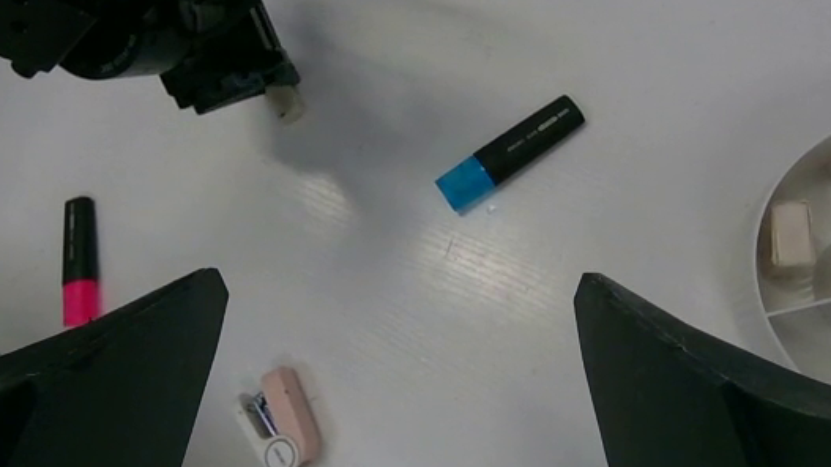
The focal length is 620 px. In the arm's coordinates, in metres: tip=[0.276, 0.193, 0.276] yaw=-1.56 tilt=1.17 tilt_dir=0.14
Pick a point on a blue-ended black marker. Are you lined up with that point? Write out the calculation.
Blue-ended black marker: at (510, 152)
Going straight down, the gripper lands at: (537, 345)
Gap right in the image ≈ -0.010 m
Gap up in the image ≈ 0.122 m
Image right, in the arm's axes = (cos(yaw), sin(yaw)) = (cos(-1.56), sin(-1.56)) = (0.011, -1.000)
Image up, in the arm's axes = (-sin(yaw), cos(yaw)) = (1.000, 0.011)
Move = gap right · image right + gap up · image up = -0.010 · (0.011, -1.000) + 0.122 · (1.000, 0.011) = (0.122, 0.011) m
New position = tip + move = (0.276, 0.193) + (0.122, 0.011) = (0.398, 0.204) m
Length of the move = √(0.122² + 0.011²) = 0.122 m
Lined up (within 0.02 m)? 0.122 ≥ 0.02, so no
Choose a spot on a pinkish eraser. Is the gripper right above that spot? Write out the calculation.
Pinkish eraser: at (789, 235)
Going straight down, the gripper lands at: (537, 345)
Gap right in the image ≈ 0.128 m
Gap up in the image ≈ 0.043 m
Image right, in the arm's axes = (cos(yaw), sin(yaw)) = (cos(-1.56), sin(-1.56)) = (0.011, -1.000)
Image up, in the arm's axes = (-sin(yaw), cos(yaw)) = (1.000, 0.011)
Move = gap right · image right + gap up · image up = 0.128 · (0.011, -1.000) + 0.043 · (1.000, 0.011) = (0.044, -0.128) m
New position = tip + move = (0.276, 0.193) + (0.044, -0.128) = (0.320, 0.065) m
Length of the move = √(0.044² + (-0.128)²) = 0.135 m
Lined up (within 0.02 m)? 0.135 ≥ 0.02, so no
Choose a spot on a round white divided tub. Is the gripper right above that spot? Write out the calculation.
Round white divided tub: at (820, 155)
Going straight down, the gripper lands at: (537, 345)
Gap right in the image ≈ 0.145 m
Gap up in the image ≈ 0.077 m
Image right, in the arm's axes = (cos(yaw), sin(yaw)) = (cos(-1.56), sin(-1.56)) = (0.011, -1.000)
Image up, in the arm's axes = (-sin(yaw), cos(yaw)) = (1.000, 0.011)
Move = gap right · image right + gap up · image up = 0.145 · (0.011, -1.000) + 0.077 · (1.000, 0.011) = (0.079, -0.144) m
New position = tip + move = (0.276, 0.193) + (0.079, -0.144) = (0.355, 0.049) m
Length of the move = √(0.079² + (-0.144)²) = 0.164 m
Lined up (within 0.02 m)? 0.164 ≥ 0.02, so no
